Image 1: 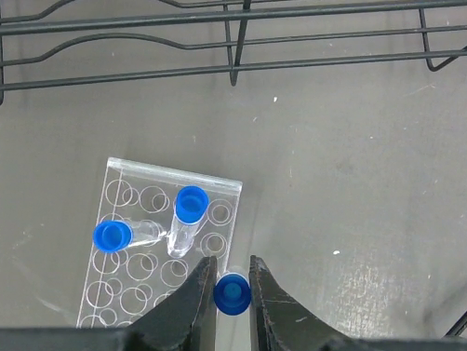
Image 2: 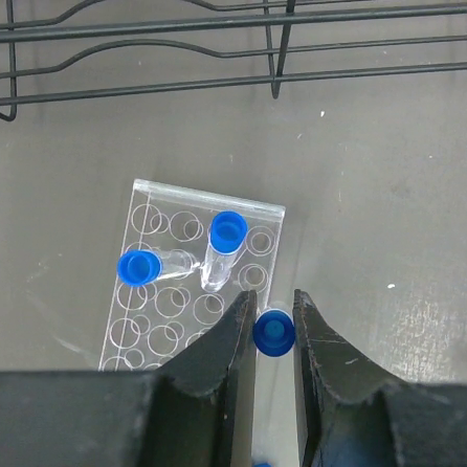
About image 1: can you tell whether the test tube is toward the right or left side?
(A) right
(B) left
(B)
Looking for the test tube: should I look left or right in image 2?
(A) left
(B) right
(A)
